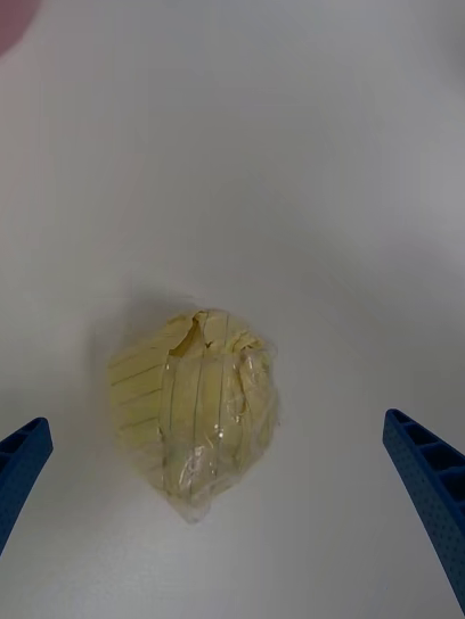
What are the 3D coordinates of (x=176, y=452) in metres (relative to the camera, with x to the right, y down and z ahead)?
(-0.018, 0.045, 0.141)

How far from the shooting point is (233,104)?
0.23 m

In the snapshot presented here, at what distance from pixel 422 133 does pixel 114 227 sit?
21.6cm

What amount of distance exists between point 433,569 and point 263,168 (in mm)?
229

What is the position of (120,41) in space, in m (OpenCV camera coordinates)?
(-0.055, -0.131, 0.212)

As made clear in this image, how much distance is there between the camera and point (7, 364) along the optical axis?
0.17 metres

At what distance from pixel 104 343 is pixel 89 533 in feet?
0.24

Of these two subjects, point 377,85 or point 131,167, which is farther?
point 377,85

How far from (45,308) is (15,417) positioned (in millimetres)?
43

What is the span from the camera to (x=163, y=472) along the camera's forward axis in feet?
0.47

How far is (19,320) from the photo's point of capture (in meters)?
0.17

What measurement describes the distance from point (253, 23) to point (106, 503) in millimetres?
257

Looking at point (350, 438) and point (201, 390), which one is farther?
point (350, 438)

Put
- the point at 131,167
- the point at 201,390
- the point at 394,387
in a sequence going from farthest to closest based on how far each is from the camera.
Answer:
the point at 394,387 > the point at 131,167 > the point at 201,390

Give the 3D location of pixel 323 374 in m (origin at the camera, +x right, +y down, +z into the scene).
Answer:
(0.046, 0.033, 0.228)

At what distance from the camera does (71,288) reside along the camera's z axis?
0.18 m

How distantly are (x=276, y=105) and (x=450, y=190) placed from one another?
0.436 ft

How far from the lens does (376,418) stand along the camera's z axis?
23.7 cm

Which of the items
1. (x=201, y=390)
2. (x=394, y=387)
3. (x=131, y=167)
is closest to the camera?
(x=201, y=390)

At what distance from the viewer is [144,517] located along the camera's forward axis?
0.18 metres

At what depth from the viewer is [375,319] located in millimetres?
248

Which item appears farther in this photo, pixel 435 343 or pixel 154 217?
pixel 435 343

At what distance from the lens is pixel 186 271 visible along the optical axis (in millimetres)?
207
